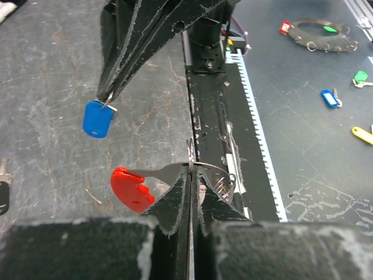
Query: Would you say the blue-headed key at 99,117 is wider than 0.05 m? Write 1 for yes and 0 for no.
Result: 0
